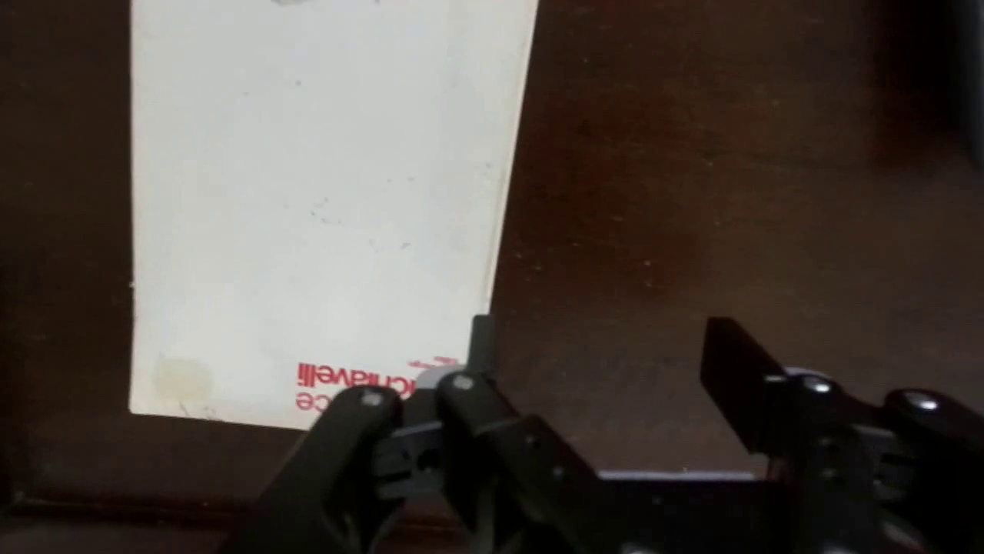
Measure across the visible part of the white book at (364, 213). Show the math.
Real span ≈ 13.2 cm
Opposite edges: (134, 212), (503, 214)
Span in pixels = sqrt((503 - 134)^2 + (214 - 212)^2) = 369 px
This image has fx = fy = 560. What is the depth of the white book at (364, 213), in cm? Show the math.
Distance from the camera = focal length * real span / span in pixels = 560 * 13.2 / 369 = 20.0 cm
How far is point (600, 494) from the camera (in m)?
0.081
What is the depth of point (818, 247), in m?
0.196
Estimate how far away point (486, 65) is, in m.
0.182
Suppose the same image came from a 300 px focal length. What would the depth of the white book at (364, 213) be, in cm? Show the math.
Distance from the camera = focal length * real span / span in pixels = 300 * 13.2 / 369 = 10.7 cm
